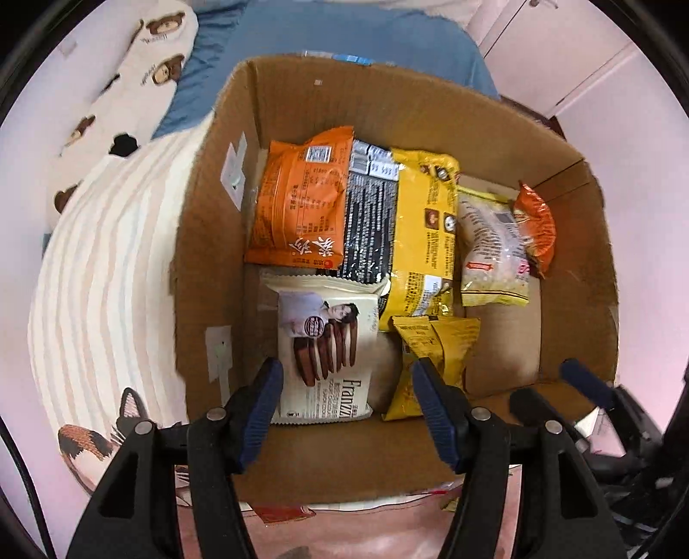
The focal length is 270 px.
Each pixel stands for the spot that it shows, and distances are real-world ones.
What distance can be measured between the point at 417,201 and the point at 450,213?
0.033m

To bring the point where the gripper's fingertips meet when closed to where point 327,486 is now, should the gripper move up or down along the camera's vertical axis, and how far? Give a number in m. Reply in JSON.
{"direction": "down", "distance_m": 0.060}

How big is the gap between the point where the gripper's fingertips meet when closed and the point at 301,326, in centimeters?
3.6

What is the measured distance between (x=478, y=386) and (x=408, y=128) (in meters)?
0.241

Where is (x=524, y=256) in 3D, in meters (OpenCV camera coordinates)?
(0.162, -0.033, 0.199)

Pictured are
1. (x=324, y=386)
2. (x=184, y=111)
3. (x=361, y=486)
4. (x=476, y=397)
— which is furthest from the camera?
(x=184, y=111)

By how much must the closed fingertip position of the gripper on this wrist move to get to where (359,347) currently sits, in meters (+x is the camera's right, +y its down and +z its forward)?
(0.008, -0.001, 0.030)

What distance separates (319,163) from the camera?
16.8 centimetres

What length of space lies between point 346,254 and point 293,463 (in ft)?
0.445

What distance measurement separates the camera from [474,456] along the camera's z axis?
2.29 inches

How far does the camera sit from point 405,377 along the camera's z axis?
192 millimetres

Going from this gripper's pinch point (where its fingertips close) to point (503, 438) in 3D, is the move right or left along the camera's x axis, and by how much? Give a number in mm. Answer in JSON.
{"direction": "right", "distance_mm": 47}

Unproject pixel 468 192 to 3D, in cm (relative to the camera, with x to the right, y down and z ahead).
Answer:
(12.1, -9.8, 22.8)

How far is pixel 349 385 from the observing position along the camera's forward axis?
16.7 cm

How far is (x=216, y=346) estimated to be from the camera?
13.5 cm

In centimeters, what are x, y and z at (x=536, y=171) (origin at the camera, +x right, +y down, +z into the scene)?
(20.8, -13.2, 21.1)

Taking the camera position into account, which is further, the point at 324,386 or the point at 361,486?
the point at 324,386

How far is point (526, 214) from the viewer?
0.211 metres

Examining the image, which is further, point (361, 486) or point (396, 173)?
point (396, 173)

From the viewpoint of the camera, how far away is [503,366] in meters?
0.229

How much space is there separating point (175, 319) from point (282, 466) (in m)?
0.096

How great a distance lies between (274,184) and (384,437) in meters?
0.191

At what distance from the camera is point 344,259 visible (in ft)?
0.578

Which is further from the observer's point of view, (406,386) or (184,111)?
(184,111)

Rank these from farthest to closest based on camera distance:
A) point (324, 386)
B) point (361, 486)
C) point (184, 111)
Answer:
point (184, 111)
point (324, 386)
point (361, 486)

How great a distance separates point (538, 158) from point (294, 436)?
331mm

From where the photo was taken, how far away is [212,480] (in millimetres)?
47
